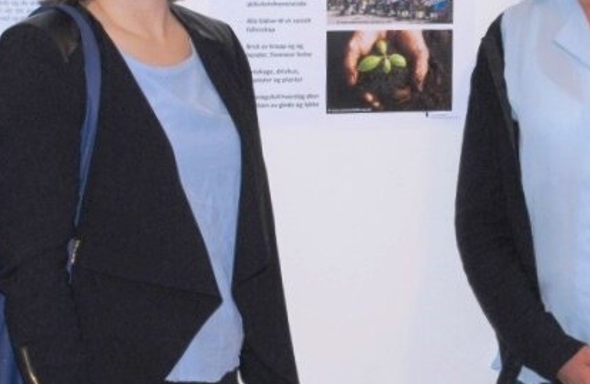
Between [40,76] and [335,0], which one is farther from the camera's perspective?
[335,0]

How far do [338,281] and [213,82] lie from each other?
698mm

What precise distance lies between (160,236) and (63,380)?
0.22 m

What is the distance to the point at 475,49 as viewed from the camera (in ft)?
8.00

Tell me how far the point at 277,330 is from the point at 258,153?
10.5 inches

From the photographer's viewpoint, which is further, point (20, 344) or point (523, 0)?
point (523, 0)

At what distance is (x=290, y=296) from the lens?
2481 millimetres

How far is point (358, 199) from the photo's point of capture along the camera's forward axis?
8.07ft

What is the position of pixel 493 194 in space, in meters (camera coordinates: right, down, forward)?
(0.33, 0.01, 2.10)

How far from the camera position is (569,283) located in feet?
6.59

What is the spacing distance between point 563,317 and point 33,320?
0.83 metres

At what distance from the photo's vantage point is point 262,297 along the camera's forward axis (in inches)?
76.4

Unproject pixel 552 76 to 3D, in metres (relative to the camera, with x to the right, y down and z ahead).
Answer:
(0.41, -0.18, 2.02)

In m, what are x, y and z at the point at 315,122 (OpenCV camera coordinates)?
(0.04, -0.13, 2.44)

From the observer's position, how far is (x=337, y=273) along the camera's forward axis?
2.48 metres

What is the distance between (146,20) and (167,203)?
295 mm

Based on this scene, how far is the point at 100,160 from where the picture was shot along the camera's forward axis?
1741mm

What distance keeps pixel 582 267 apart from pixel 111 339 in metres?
0.73

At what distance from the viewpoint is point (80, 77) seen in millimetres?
1733

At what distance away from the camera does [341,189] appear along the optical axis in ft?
8.07

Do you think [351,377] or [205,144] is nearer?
[205,144]
